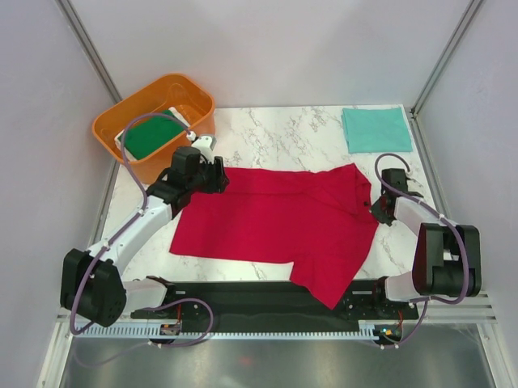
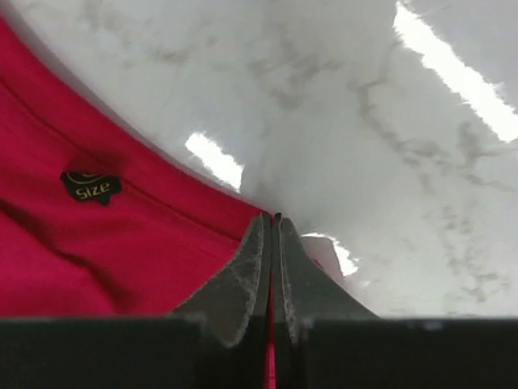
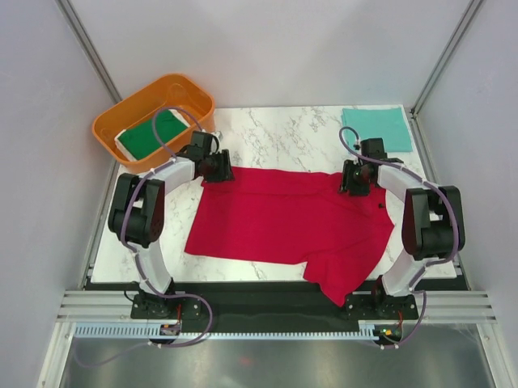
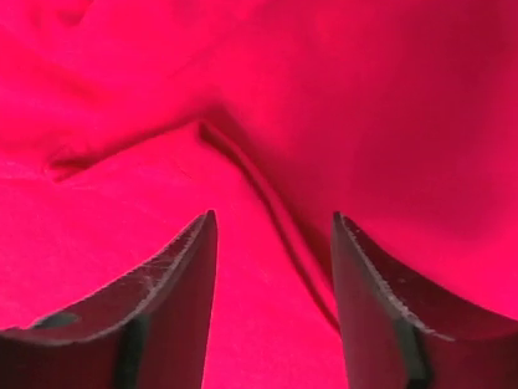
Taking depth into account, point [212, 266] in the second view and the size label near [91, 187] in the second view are 45 millimeters apart.
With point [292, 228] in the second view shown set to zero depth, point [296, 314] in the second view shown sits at -54 millimeters.
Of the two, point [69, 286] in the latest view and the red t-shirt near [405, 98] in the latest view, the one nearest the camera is the red t-shirt near [405, 98] in the latest view.
